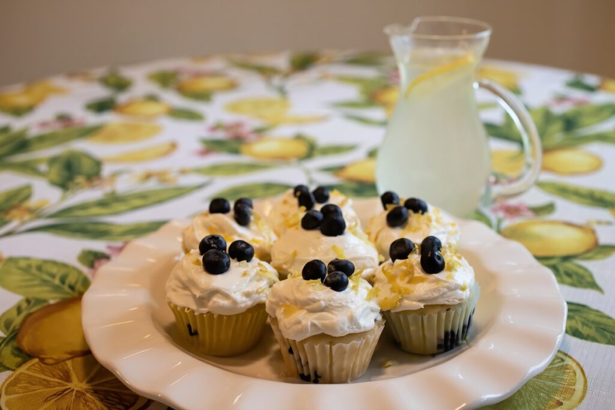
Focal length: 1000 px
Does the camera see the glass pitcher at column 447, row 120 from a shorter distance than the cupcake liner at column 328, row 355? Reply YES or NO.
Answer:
NO
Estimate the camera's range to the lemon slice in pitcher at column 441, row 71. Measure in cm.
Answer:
approx. 85.1 cm
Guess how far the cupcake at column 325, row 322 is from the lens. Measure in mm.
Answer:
approx. 676 mm
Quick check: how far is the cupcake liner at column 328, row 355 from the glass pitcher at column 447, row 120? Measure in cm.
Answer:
approx. 27.7 cm
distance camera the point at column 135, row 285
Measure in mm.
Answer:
approx. 757 mm
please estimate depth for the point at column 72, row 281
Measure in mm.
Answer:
approx. 819 mm
